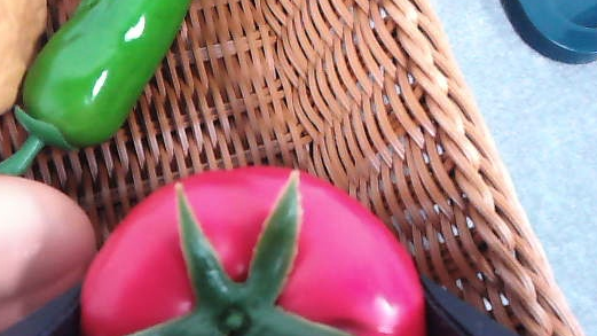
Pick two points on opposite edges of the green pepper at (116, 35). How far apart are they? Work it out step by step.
Actual span ≈ 3.0 cm
Edges: (76, 10), (159, 62)
Span in the image = √((159 - 76)² + (62 - 10)²) = 98 px
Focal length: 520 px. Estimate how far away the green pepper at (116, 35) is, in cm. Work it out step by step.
Depth = focal length × actual span / span in the image = 520 × 3.0 / 98 = 15.9 cm
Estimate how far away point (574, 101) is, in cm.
20.8
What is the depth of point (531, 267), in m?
0.125
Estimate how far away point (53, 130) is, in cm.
15.8
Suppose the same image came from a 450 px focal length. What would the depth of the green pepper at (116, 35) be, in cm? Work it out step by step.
Depth = focal length × actual span / span in the image = 450 × 3.0 / 98 = 13.8 cm
